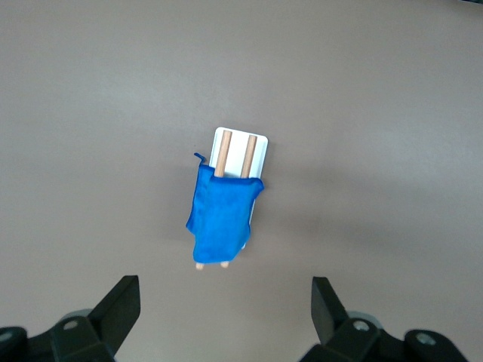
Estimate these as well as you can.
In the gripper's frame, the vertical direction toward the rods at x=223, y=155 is up.
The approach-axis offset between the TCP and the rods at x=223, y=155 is 31 centimetres.
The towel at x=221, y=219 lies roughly 33 centimetres from the fingertips.
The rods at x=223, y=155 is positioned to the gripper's left.
